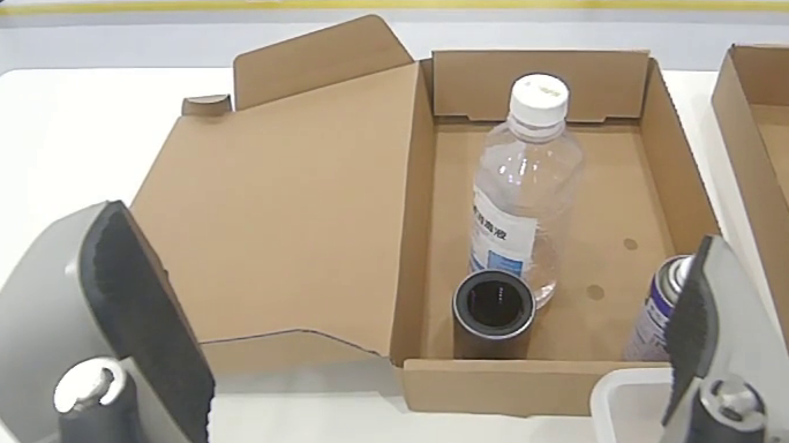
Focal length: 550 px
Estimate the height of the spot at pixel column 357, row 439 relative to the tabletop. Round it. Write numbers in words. Zero centimetres
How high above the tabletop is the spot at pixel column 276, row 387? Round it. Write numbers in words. Zero centimetres
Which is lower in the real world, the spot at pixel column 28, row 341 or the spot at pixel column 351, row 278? The spot at pixel column 351, row 278
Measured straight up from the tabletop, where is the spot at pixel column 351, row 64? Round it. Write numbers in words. Six centimetres
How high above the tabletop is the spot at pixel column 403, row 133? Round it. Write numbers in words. Six centimetres
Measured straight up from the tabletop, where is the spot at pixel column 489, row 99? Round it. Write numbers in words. Three centimetres
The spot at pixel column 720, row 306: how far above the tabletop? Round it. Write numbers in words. Twenty-eight centimetres
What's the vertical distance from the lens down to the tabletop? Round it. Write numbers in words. Thirty-six centimetres
